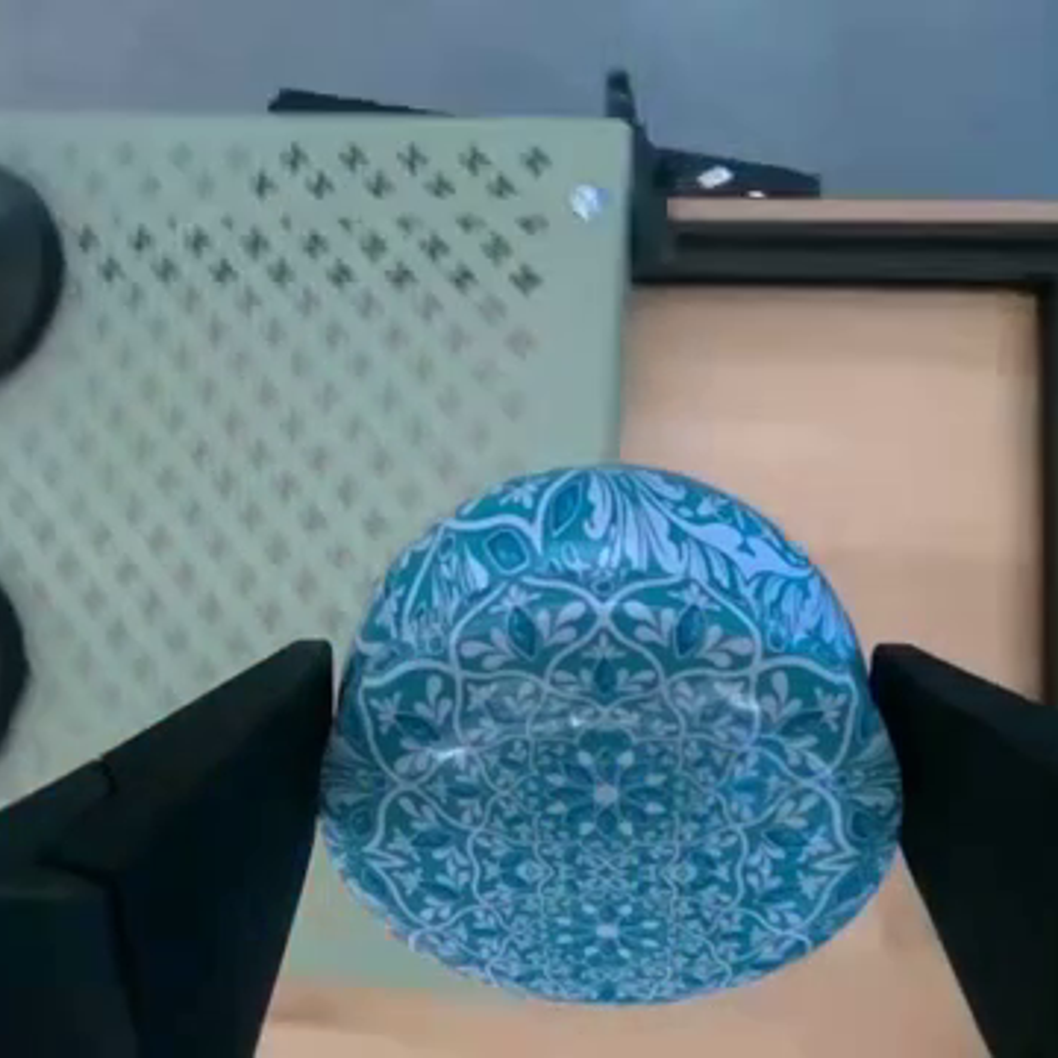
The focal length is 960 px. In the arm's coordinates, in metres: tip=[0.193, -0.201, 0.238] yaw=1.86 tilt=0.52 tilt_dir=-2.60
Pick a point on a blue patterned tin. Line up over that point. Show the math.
Blue patterned tin: pixel (609, 733)
Spot straight below the gripper: (615, 685)
Gap right in the image ~ 0.000 m
Gap up in the image ~ -0.004 m
Image right, in the arm's axes = (cos(yaw), sin(yaw)) = (cos(1.86), sin(1.86)) = (-0.285, 0.958)
Image up, in the arm's axes = (-sin(yaw), cos(yaw)) = (-0.958, -0.285)
Move = gap right * image right + gap up * image up = 0.000 * (-0.285, 0.958) + (-0.004) * (-0.958, -0.285) = (0.004, 0.001) m
Goal = tip + move = (0.193, -0.201) + (0.004, 0.001) = (0.197, -0.200) m
Distance to move = sqrt(0.004**2 + 0.001**2) = 0.004 m
Lined up before moving (within 0.02 m)? 0.004 < 0.02, so yes
